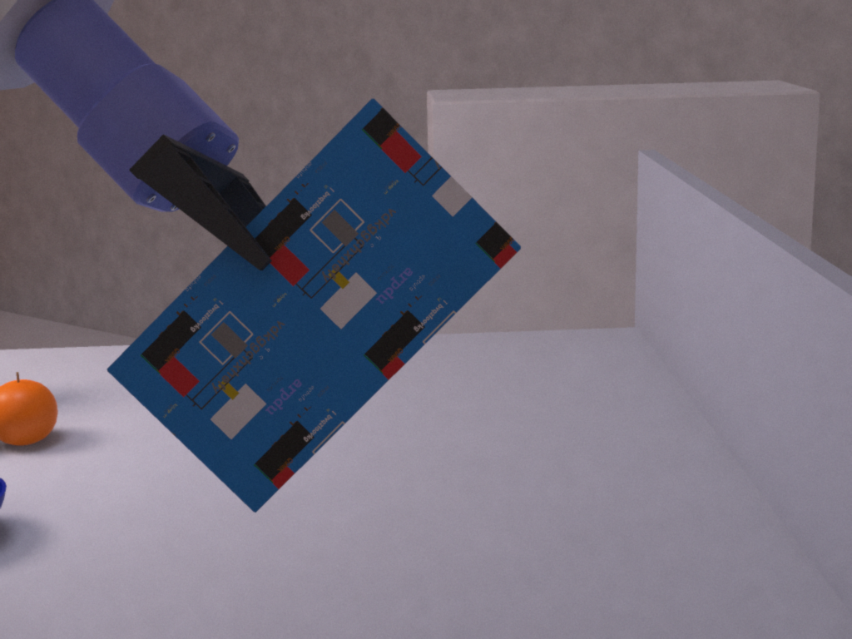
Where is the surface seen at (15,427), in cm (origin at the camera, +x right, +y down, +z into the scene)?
(-39.6, 10.4, 123.5)

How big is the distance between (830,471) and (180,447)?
0.622 meters

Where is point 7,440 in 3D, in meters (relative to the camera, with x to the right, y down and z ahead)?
(-0.407, 0.118, 1.246)

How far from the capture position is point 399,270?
571mm

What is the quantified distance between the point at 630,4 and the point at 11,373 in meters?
1.939

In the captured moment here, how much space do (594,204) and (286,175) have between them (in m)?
1.843

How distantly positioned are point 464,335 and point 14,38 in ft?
3.395

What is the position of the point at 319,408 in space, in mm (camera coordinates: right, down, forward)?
(-48, 40, 578)

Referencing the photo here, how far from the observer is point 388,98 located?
3433 mm

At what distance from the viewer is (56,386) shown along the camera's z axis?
1443 mm

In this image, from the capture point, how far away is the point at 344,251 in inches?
22.47

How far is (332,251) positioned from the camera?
0.571 meters

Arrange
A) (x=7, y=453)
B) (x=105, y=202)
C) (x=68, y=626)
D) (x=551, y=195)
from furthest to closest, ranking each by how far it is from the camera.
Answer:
(x=105, y=202) → (x=551, y=195) → (x=7, y=453) → (x=68, y=626)

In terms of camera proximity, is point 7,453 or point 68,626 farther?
point 7,453

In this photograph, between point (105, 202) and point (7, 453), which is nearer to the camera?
point (7, 453)

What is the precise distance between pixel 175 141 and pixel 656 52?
255.0 centimetres

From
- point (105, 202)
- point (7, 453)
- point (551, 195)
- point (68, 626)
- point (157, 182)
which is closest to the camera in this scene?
point (157, 182)

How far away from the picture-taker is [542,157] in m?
1.977

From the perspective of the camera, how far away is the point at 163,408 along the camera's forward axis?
57.8 centimetres

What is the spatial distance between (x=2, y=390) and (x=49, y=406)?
4.7 centimetres

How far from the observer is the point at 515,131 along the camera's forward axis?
6.444 ft

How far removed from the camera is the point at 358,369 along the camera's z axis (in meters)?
0.576

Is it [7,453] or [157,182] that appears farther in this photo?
[7,453]
